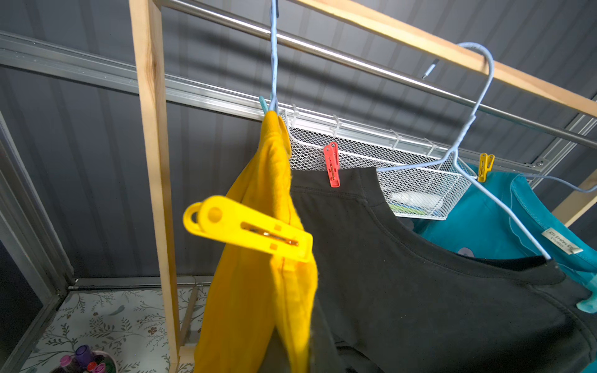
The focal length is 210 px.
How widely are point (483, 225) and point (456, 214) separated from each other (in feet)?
0.17

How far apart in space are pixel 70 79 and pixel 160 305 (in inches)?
17.41

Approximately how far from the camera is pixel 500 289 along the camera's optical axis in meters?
0.24

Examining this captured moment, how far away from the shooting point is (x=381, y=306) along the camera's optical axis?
0.31 m

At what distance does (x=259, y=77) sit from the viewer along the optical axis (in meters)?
0.34

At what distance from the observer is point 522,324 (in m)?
0.24

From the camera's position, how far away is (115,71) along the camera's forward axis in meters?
0.28

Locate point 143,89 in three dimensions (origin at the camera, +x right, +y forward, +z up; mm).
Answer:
(-105, 142, 61)

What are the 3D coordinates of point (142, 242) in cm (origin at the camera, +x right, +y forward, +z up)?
(-35.7, 47.8, -12.1)

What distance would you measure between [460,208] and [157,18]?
1.873 feet

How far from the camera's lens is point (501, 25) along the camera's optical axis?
37.3 centimetres

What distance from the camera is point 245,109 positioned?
1.136 ft

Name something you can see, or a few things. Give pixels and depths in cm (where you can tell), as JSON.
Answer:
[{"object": "hanger", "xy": [273, 64]}, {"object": "red clothespin", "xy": [332, 164], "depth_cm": 26.7}, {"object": "yellow clothespin", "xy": [245, 233]}, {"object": "teal clothespin", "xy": [262, 104]}]

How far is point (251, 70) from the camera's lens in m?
0.34

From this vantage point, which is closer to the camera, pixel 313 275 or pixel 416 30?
pixel 313 275

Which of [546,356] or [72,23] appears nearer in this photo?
[546,356]

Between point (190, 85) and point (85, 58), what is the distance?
126 mm

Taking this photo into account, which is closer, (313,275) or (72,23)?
(313,275)
